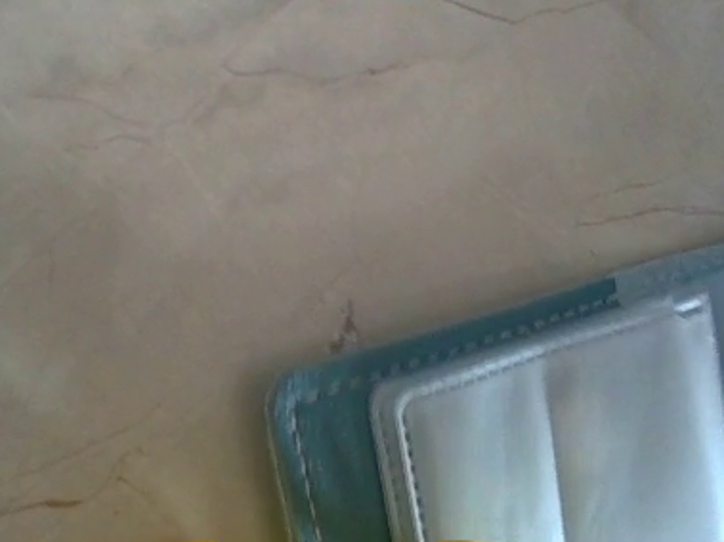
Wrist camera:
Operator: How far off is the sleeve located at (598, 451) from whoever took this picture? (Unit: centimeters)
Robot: 10.9 centimeters, roughly.
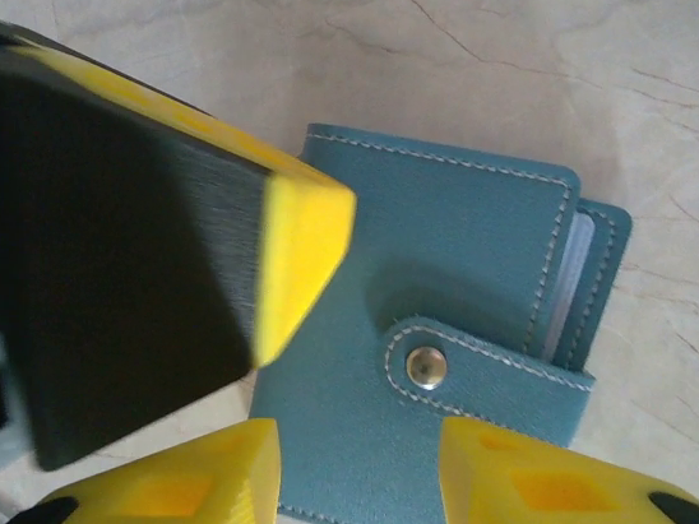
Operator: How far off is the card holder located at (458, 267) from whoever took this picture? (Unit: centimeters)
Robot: 11.8 centimeters, roughly.
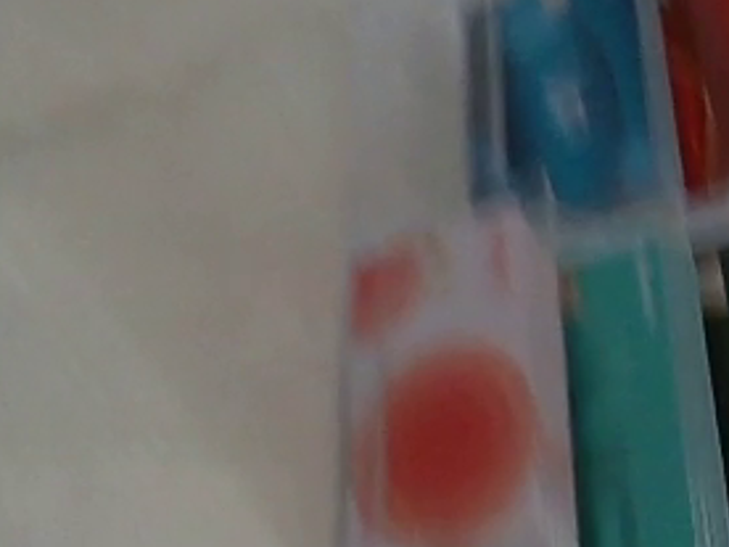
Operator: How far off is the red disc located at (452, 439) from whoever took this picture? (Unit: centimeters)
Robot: 24.7 centimeters, roughly.
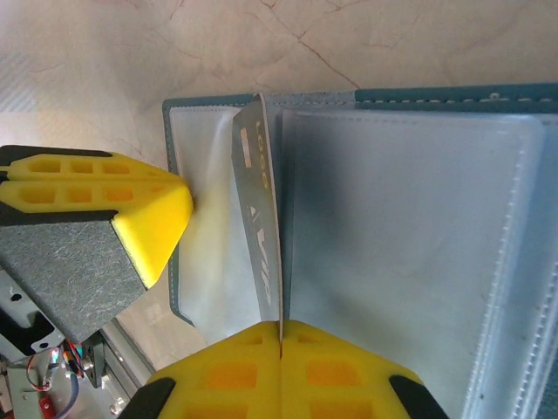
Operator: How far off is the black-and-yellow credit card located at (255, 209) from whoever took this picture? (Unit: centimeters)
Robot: 9.9 centimeters, roughly.
